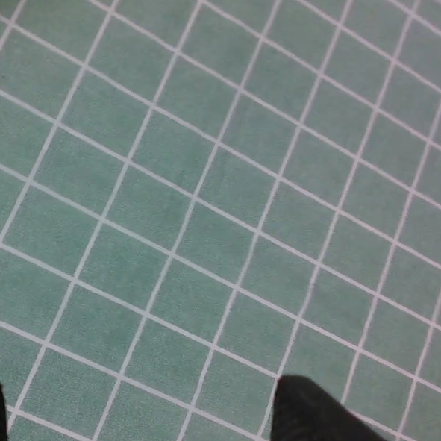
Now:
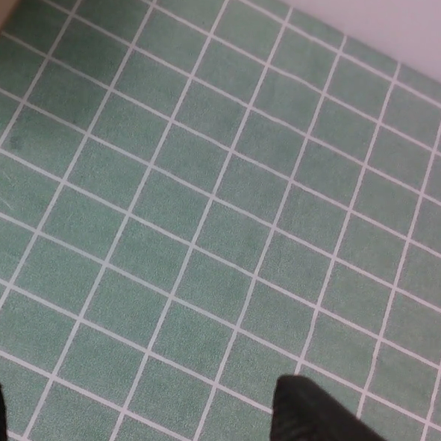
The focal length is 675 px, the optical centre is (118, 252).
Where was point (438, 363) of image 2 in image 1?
[375, 289]
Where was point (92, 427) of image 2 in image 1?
[11, 361]
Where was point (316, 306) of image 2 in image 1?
[256, 230]
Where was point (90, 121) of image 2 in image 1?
[15, 8]
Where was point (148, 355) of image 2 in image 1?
[75, 284]
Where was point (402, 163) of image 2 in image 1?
[359, 73]
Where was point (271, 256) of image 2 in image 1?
[213, 175]
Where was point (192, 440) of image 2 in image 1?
[118, 372]
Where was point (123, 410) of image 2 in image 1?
[45, 343]
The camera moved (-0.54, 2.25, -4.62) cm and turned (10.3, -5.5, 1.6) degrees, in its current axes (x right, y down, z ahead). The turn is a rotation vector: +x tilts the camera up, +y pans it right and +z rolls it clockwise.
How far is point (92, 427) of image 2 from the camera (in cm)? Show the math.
Match in image 1: (11, 361)
Lens distortion: small
Without the rotation = (11, 361) rotated by (-10.3, 5.5, -1.6) degrees = (78, 491)
Disparity in y = 491 - 427 = 64 px
Pixels from centre = 491 - 252 = 239 px
Depth = (focal length * move down - pixels from centre * move ahead) / disparity = (675 * 2.25 - 239 * (-4.62)) / 64 = (1518.75 - (-1104.18)) / 64 = 2622.93 / 64 = 41.0 cm
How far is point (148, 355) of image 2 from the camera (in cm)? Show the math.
Match in image 1: (75, 284)
Lens distortion: small
Without the rotation = (75, 284) rotated by (-10.3, 5.5, -1.6) degrees = (142, 408)
Disparity in y = 408 - 355 = 53 px
Pixels from centre = 408 - 252 = 156 px
Depth = (focal length * move down - pixels from centre * move ahead) / disparity = (675 * 2.25 - 156 * (-4.62)) / 53 = (1518.75 - (-720.72)) / 53 = 2239.47 / 53 = 42.3 cm
